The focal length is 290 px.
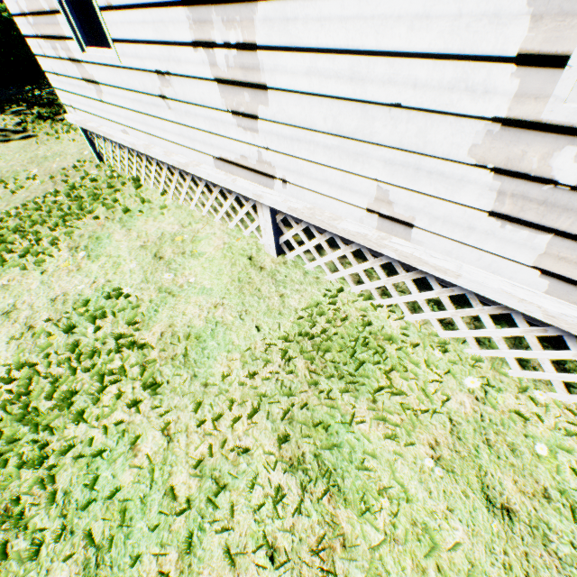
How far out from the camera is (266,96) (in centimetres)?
220

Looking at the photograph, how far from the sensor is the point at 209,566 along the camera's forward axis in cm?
171

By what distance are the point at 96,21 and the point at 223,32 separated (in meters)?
4.92

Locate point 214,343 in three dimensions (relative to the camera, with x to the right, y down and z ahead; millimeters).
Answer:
(-710, 529, 2754)

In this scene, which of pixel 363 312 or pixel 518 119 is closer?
pixel 518 119

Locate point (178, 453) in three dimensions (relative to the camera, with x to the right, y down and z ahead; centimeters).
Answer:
(-82, 123, 215)

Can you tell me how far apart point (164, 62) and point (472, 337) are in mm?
3748

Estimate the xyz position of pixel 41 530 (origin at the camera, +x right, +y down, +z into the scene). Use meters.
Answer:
(-1.59, 1.56, 1.86)

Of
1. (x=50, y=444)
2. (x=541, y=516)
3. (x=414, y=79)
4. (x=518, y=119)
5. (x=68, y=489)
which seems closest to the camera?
(x=518, y=119)

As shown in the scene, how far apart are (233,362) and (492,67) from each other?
2.54 metres

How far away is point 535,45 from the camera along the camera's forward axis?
46.0 inches

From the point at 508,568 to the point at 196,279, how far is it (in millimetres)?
3369

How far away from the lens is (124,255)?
3826mm

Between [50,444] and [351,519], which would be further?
[50,444]

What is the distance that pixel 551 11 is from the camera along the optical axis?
43.1 inches

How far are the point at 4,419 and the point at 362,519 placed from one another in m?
2.97

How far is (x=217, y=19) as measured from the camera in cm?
208

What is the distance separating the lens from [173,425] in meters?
2.29

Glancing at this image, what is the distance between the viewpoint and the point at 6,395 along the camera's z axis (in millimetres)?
2627

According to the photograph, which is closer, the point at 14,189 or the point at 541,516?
the point at 541,516

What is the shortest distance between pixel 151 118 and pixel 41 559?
4.16 metres

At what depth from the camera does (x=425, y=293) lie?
242cm

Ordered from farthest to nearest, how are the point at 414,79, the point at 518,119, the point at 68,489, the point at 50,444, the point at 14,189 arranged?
the point at 14,189
the point at 50,444
the point at 68,489
the point at 414,79
the point at 518,119
